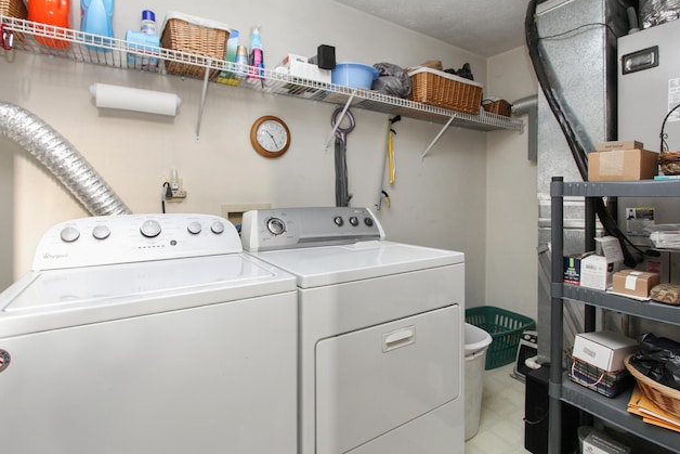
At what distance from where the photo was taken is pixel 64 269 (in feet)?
3.77

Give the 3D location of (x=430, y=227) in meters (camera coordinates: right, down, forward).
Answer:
(0.71, 0.00, 2.78)

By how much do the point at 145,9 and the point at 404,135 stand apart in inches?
67.8

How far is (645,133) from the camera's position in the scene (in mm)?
1626

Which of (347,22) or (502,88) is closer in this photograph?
(347,22)

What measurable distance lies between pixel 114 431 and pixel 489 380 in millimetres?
2342

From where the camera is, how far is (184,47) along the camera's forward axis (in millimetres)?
1505

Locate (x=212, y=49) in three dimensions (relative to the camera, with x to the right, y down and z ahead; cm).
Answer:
(-57, -79, 157)

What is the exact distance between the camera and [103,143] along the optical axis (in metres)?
1.62

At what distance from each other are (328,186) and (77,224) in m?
1.35

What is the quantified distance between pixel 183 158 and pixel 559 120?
76.3 inches

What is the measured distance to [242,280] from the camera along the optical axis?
38.7 inches

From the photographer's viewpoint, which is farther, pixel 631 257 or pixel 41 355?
pixel 631 257

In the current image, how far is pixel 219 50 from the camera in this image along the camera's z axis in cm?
158

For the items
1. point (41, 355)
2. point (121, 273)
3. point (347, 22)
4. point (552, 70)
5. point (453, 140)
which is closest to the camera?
point (41, 355)

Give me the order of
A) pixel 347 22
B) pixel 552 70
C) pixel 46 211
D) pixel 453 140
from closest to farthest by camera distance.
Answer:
pixel 46 211, pixel 552 70, pixel 347 22, pixel 453 140

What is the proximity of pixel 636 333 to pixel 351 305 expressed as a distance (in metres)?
1.53

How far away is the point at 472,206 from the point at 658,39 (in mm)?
1653

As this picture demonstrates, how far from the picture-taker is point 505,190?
3017mm

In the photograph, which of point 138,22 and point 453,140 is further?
point 453,140

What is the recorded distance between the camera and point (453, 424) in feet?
4.78

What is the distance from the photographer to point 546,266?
2.06 m

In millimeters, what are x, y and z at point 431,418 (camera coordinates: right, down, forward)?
(354, 741, 1366)
